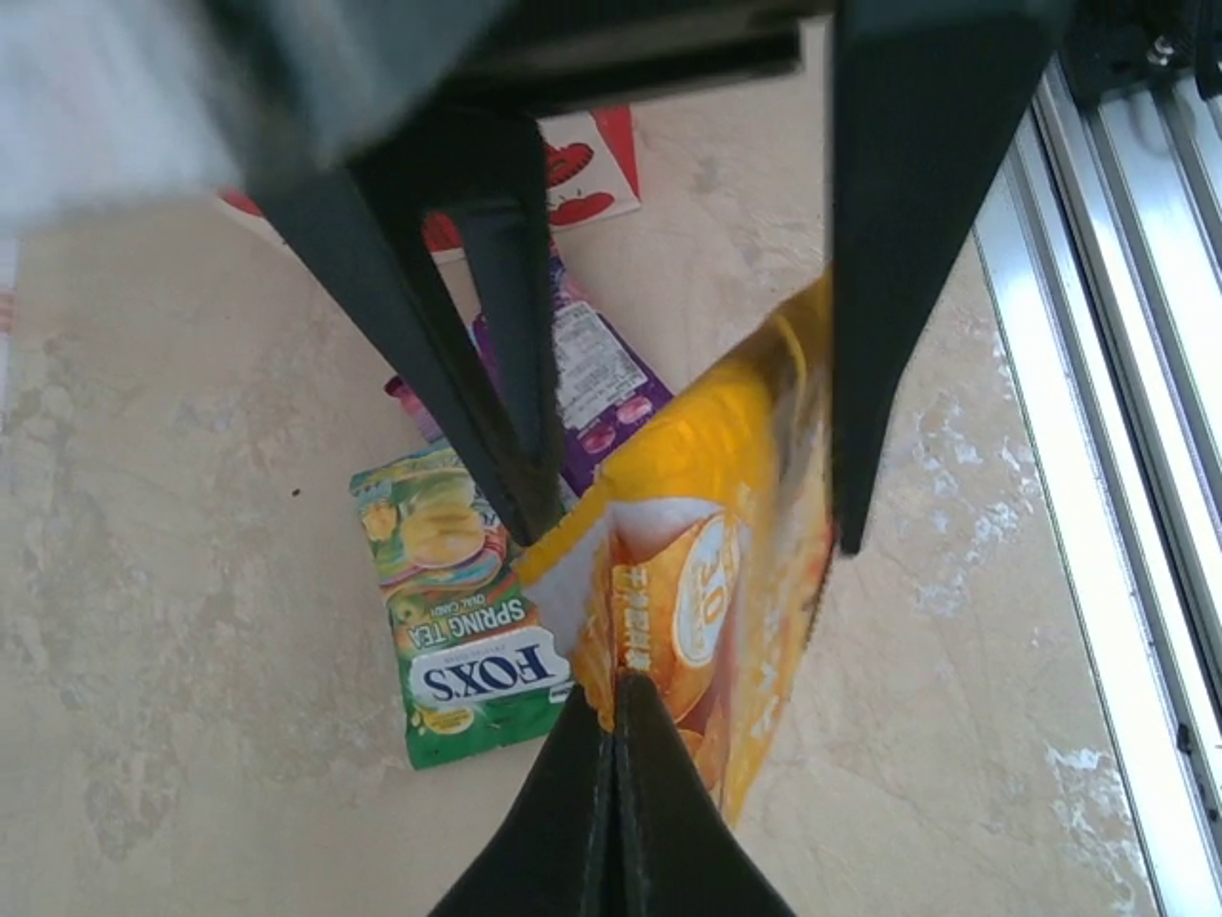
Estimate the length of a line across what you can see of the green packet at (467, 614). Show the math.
True size ≈ 15.6 cm
Opposite edges: (431, 450), (496, 745)
Apparent size = √((496 - 431)² + (745 - 450)²) = 302 px
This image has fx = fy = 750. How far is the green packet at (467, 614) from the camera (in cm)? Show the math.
Depth = focal length × true size / apparent size = 750 × 15.6 / 302 = 38.7 cm
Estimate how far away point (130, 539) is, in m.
0.514
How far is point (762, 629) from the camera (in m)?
0.127
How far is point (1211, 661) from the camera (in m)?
0.297
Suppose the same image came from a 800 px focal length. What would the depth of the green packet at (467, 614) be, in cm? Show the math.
Depth = focal length × true size / apparent size = 800 × 15.6 / 302 = 41.3 cm
